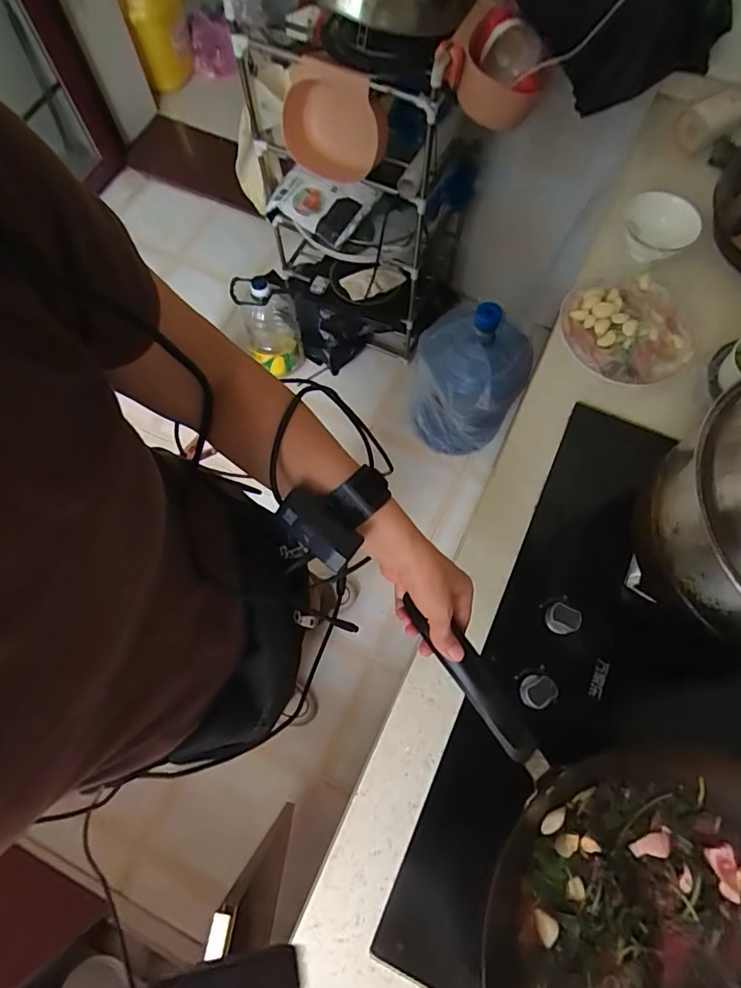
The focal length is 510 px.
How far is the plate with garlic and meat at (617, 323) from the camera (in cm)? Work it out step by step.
Edge pixels: (561, 332), (688, 332)
Real span ≈ 19.6 cm
Span in pixels = 688 - 561 = 127 px
Distance = focal length * real span / span in pixels = 510 * 19.6 / 127 = 78.7 cm
